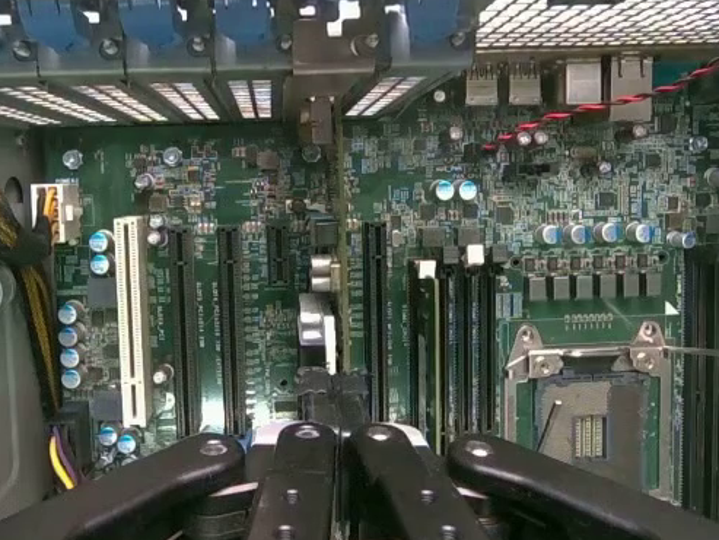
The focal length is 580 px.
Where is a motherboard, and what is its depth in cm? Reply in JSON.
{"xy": [489, 267], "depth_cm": 23.8}
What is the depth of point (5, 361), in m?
0.212
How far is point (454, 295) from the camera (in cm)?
24.6
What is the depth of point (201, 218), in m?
0.243
